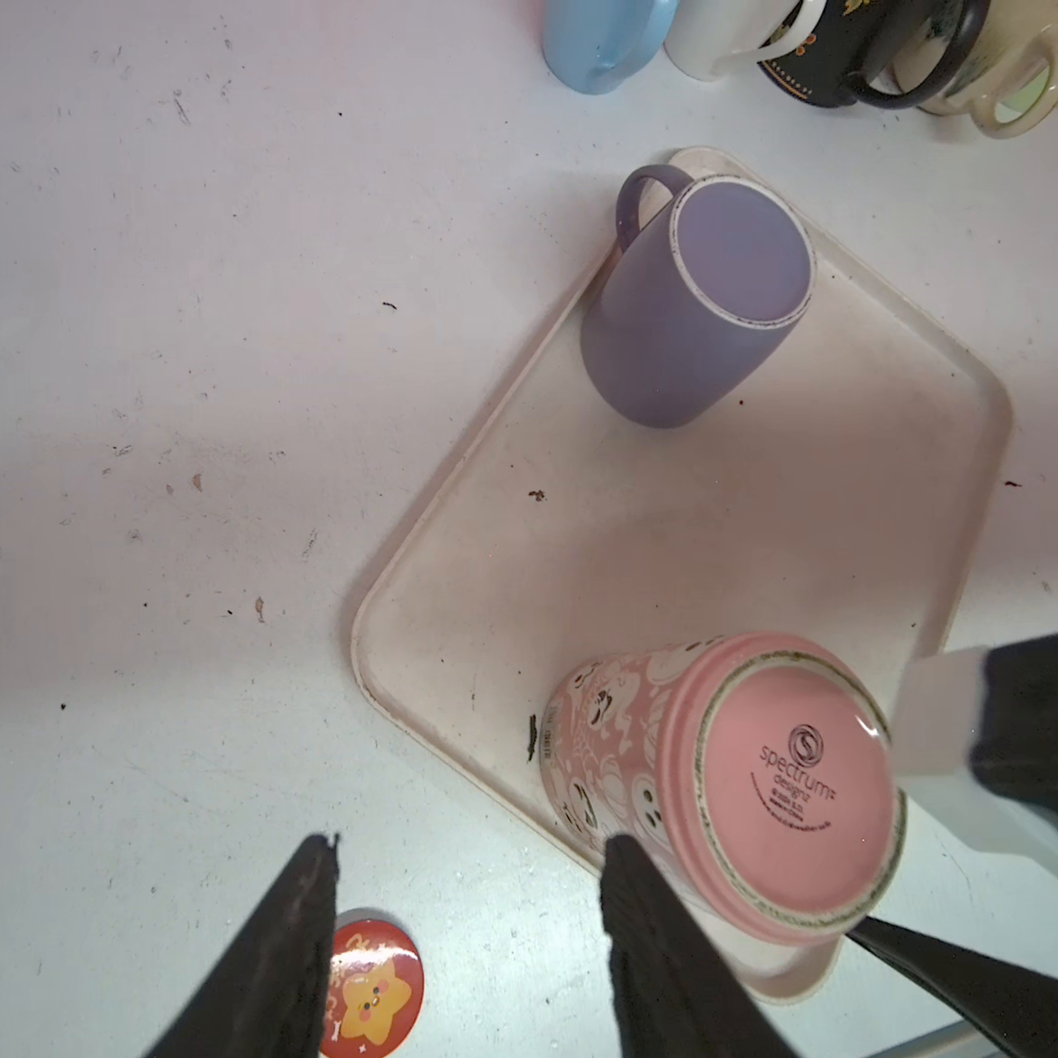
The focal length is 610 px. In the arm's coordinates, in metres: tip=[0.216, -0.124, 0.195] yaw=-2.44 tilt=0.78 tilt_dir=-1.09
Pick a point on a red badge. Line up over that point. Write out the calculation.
Red badge: pixel (376, 981)
Spot straight below the gripper: (369, 782)
Gap right in the picture ~ 0.006 m
Gap up in the picture ~ -0.072 m
Picture right, in the arm's axes = (cos(yaw), sin(yaw)) = (cos(-2.44), sin(-2.44)) = (-0.764, -0.645)
Picture up, in the arm's axes = (-sin(yaw), cos(yaw)) = (0.645, -0.764)
Move = gap right * picture right + gap up * picture up = 0.006 * (-0.764, -0.645) + (-0.072) * (0.645, -0.764) = (-0.051, 0.051) m
New position = tip + move = (0.216, -0.124) + (-0.051, 0.051) = (0.165, -0.073) m
Distance to move = sqrt((-0.051)**2 + 0.051**2) = 0.072 m
Lined up to begin with (within 0.02 m)? 0.072 >= 0.02, so no
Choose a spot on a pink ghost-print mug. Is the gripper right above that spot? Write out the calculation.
Pink ghost-print mug: pixel (712, 749)
Spot straight below the gripper: (369, 782)
Gap right in the picture ~ 0.092 m
Gap up in the picture ~ 0.015 m
Picture right, in the arm's axes = (cos(yaw), sin(yaw)) = (cos(-2.44), sin(-2.44)) = (-0.764, -0.645)
Picture up, in the arm's axes = (-sin(yaw), cos(yaw)) = (0.645, -0.764)
Move = gap right * picture right + gap up * picture up = 0.092 * (-0.764, -0.645) + 0.015 * (0.645, -0.764) = (-0.061, -0.071) m
New position = tip + move = (0.216, -0.124) + (-0.061, -0.071) = (0.155, -0.195) m
Distance to move = sqrt((-0.061)**2 + (-0.071)**2) = 0.094 m
Lined up (within 0.02 m)? 0.094 >= 0.02, so no
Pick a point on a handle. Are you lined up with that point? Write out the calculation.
Handle: pixel (664, 174)
Spot straight below the gripper: (369, 782)
Gap right in the picture ~ 0.127 m
Gap up in the picture ~ 0.266 m
Picture right, in the arm's axes = (cos(yaw), sin(yaw)) = (cos(-2.44), sin(-2.44)) = (-0.764, -0.645)
Picture up, in the arm's axes = (-sin(yaw), cos(yaw)) = (0.645, -0.764)
Move = gap right * picture right + gap up * picture up = 0.127 * (-0.764, -0.645) + 0.266 * (0.645, -0.764) = (0.075, -0.285) m
New position = tip + move = (0.216, -0.124) + (0.075, -0.285) = (0.291, -0.409) m
Distance to move = sqrt(0.075**2 + (-0.285)**2) = 0.295 m
Lined up (within 0.02 m)? 0.295 >= 0.02, so no
